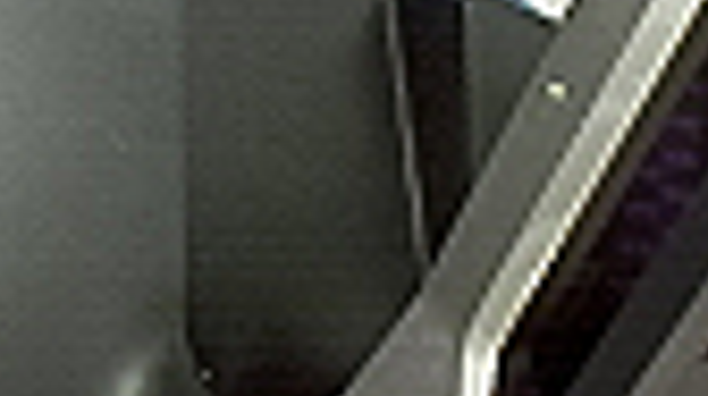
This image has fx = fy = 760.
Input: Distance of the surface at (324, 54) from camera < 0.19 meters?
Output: no
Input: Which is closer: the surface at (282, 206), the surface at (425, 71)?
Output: the surface at (282, 206)
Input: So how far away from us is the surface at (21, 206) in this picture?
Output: 0.232 meters
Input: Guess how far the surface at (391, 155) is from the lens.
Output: 0.433 meters
